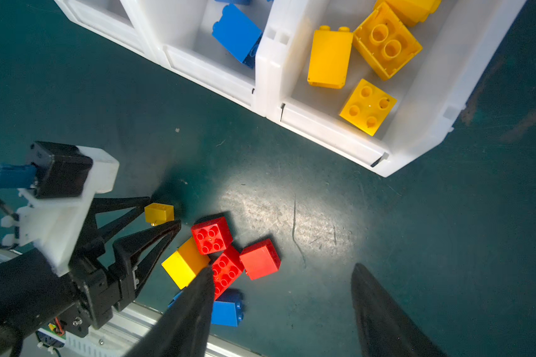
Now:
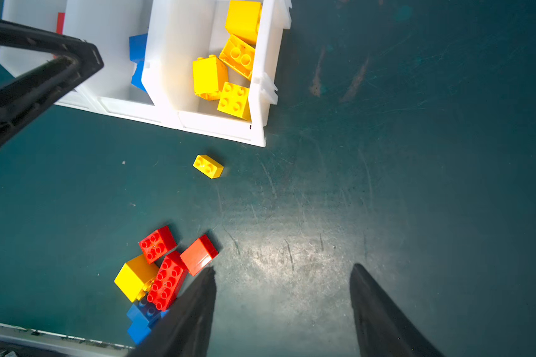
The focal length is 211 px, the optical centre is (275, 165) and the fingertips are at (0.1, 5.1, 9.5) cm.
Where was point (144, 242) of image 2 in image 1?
[199, 233]
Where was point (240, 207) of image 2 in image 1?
[319, 222]
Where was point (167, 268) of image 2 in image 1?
[224, 267]
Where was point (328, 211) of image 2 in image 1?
[427, 257]
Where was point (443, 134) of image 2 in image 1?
out of view
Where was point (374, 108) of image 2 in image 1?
out of view
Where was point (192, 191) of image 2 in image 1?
[263, 188]
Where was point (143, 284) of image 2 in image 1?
[195, 275]
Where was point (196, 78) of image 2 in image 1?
[315, 57]
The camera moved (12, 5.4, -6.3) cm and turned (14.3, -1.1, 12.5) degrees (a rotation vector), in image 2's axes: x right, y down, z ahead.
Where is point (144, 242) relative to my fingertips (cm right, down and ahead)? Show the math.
Same point in image 1: (199, 233)
Lens distortion: small
Without the rotation = (199, 233) rotated by (-14.3, 1.1, -12.5) degrees = (218, 314)
Shift in x = 218 - 144 = 74 px
Pixels from centre = 218 - 275 = -57 px
Depth = (focal length * move right - pixels from centre * move ahead) / shift = (211 * 12 - (-57) * (-6.3)) / 74 = (2532 - 359.1) / 74 = 2172.9 / 74 = 29.4 cm
Right of the camera ≈ -18.4 cm
Down from the camera ≈ 10.0 cm
From the fingertips = (right, down, depth) - fingertips = (-18.4, 10.0, 29.4) - (0.1, 5.1, 9.5) = (-18.5, 4.9, 19.9) cm
Is that point where the fingertips would close? no
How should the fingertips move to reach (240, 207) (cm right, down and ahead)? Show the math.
Same point in image 1: (319, 222)
Lens distortion: small
Without the rotation = (319, 222) rotated by (-14.3, 1.1, -12.5) degrees = (347, 271)
Shift in x = 347 - 240 = 107 px
Pixels from centre = 347 - 275 = 72 px
Depth = (focal length * move right - pixels from centre * move ahead) / shift = (211 * 12 - 72 * (-6.3)) / 107 = (2532 - (-453.6)) / 107 = 2985.6 / 107 = 27.9 cm
Right of the camera ≈ -4.6 cm
Down from the camera ≈ 5.1 cm
From the fingertips = (right, down, depth) - fingertips = (-4.6, 5.1, 27.9) - (0.1, 5.1, 9.5) = (-4.7, 0.0, 18.4) cm
Is that point where the fingertips would close? no
